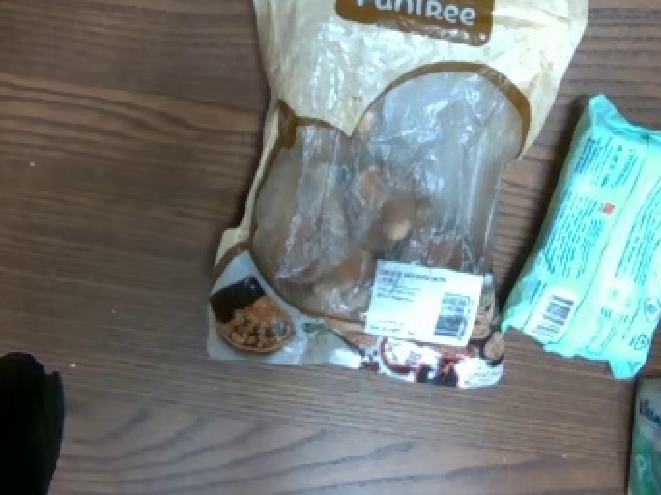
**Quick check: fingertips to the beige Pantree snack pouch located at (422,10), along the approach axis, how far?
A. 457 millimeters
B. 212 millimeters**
B

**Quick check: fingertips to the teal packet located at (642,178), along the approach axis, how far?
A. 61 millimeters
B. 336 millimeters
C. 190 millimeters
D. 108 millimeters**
C

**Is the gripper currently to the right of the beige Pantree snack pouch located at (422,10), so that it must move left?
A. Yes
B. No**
B

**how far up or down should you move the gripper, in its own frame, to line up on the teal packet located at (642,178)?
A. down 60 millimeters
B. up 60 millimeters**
A

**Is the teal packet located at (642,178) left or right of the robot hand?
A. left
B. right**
B

